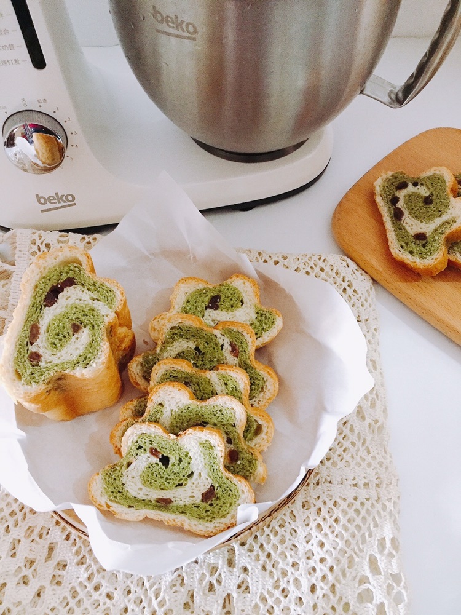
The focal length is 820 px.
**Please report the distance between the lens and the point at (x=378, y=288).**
0.673 meters

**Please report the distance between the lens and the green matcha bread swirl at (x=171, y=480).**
0.548 meters

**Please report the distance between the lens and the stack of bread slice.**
0.562 meters

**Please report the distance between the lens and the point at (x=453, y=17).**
0.546 meters

